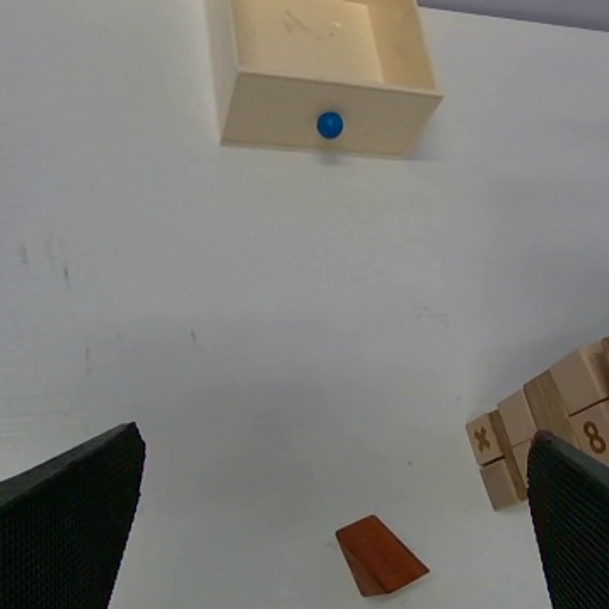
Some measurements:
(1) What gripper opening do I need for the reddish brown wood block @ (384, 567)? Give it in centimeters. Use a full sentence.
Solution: Side to side, the width of the reddish brown wood block @ (384, 567) is about 3.4cm.
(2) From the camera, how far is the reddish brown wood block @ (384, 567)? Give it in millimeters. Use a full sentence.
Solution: The reddish brown wood block @ (384, 567) has a depth from the camera of 383mm.
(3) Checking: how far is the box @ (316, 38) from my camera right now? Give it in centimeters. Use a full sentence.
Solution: The range from the camera to the box @ (316, 38) is 55.0cm.
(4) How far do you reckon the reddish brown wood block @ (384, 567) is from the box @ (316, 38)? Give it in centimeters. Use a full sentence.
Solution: The distance from the reddish brown wood block @ (384, 567) to the box @ (316, 38) is 42.3cm.
